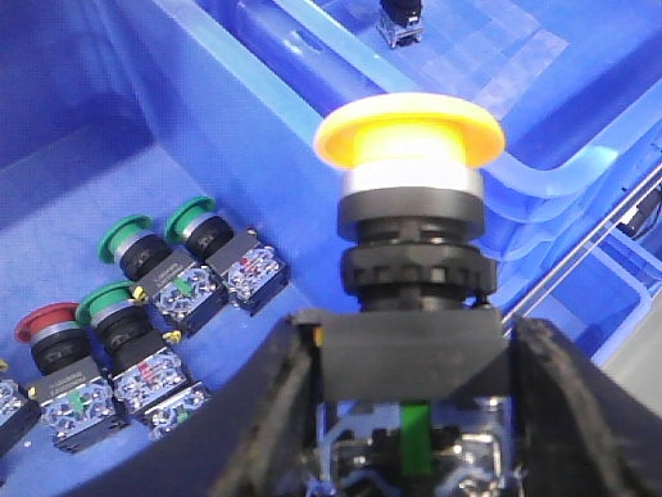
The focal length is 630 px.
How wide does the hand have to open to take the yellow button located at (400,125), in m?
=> 0.012 metres
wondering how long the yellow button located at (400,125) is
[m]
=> 0.034 metres
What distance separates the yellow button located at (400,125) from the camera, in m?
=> 0.114 metres
